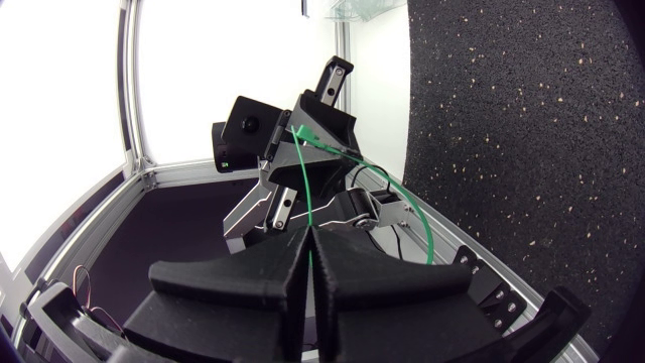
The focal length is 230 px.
When you look at this picture and think about how far things are from the camera, which would you say is nearer, point x=317, y=73 or point x=383, y=228? Reply in plain English.
=> Looking at point x=317, y=73 and point x=383, y=228, what sits nearer the lens is point x=383, y=228.
When you look at this picture and think about how far things are from the camera, which would you say is nearer, point x=394, y=203 or point x=316, y=189? Reply in plain English.
=> Looking at point x=394, y=203 and point x=316, y=189, what sits nearer the lens is point x=316, y=189.
When you look at this picture and think about how far things are from the camera, which would you say is nearer, point x=476, y=229 or point x=428, y=62? Reply in plain English.
=> Looking at point x=476, y=229 and point x=428, y=62, what sits nearer the lens is point x=476, y=229.
the depth at point x=496, y=88 in inches? Roughly is fine. Reply in plain English.
=> From the look of it, point x=496, y=88 is 9 inches from the camera.
